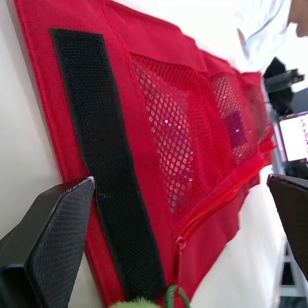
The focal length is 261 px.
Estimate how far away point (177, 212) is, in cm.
14.3
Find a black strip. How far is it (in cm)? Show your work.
Position in the image: (101, 171)
Edges: (76, 31), (143, 296)
Apparent size = sqrt((143 - 76)**2 + (296 - 31)**2) = 273 px
Physical size ~ 11.5 cm
Depth = focal length * physical size / apparent size = 261 * 11.5 / 273 = 11.0 cm
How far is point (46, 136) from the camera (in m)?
0.098
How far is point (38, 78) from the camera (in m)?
0.097
